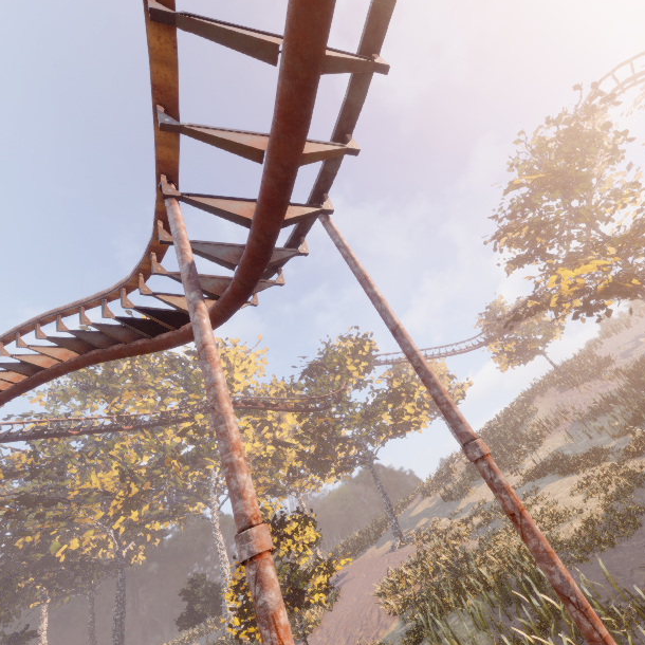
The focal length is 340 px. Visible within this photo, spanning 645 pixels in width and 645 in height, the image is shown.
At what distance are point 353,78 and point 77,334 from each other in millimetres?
7451

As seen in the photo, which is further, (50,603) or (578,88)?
(50,603)

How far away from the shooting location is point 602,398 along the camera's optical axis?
2661 centimetres

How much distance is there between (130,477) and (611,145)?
47771mm

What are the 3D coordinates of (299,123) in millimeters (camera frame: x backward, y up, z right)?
(-3043, 1815, -211)

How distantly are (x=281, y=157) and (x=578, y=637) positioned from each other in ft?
43.9

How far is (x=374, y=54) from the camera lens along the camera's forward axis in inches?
145

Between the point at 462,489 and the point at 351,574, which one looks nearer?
the point at 351,574

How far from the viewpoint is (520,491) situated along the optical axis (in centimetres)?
2349

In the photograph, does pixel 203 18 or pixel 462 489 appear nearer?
pixel 203 18

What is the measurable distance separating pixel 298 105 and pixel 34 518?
5050cm

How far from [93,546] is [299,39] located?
63.8 m

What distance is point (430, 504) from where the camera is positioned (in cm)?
3586

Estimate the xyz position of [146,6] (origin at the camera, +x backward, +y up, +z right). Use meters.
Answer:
(-2.82, 2.68, -1.50)

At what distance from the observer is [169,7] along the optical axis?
287 cm

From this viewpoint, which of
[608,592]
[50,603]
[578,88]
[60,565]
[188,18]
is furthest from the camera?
[50,603]

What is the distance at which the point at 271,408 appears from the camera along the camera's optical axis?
33147 millimetres

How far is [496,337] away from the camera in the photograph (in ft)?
133

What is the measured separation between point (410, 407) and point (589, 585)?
22.1 metres

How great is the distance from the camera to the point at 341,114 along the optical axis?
410cm

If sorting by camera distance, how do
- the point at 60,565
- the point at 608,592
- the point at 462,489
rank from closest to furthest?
the point at 608,592 → the point at 462,489 → the point at 60,565

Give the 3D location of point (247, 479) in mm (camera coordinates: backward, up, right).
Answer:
(-2196, -1009, -483)

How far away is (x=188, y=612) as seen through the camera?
33909 mm
